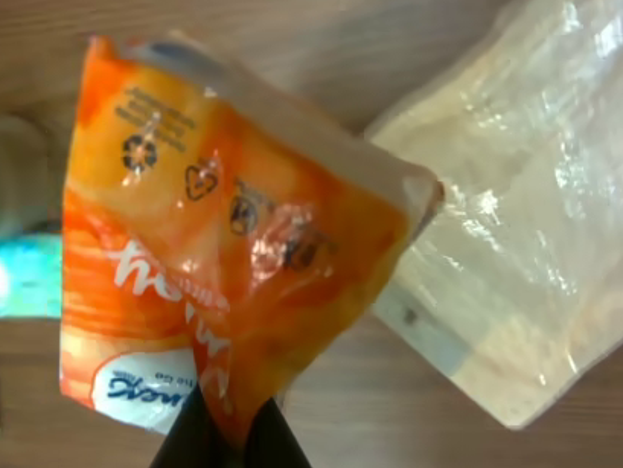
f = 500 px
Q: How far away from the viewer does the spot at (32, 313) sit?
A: 26.3 centimetres
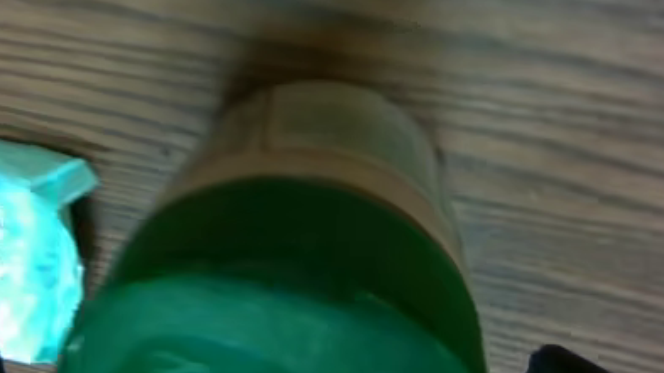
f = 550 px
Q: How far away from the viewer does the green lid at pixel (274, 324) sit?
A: 6.7 centimetres
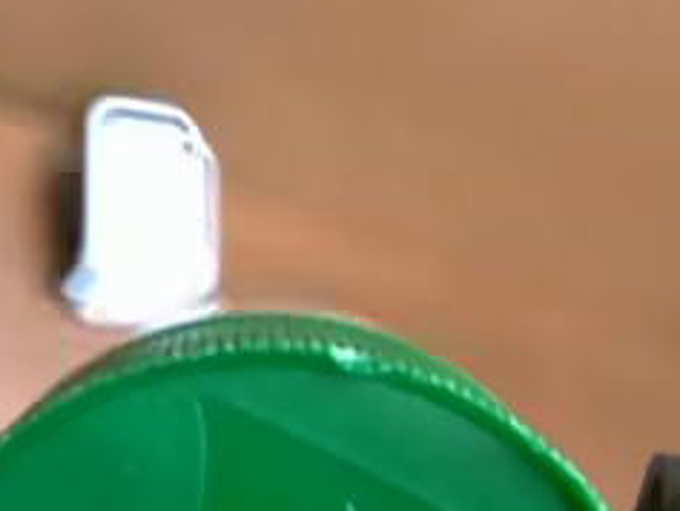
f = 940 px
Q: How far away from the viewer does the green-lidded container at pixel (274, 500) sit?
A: 7.4 centimetres
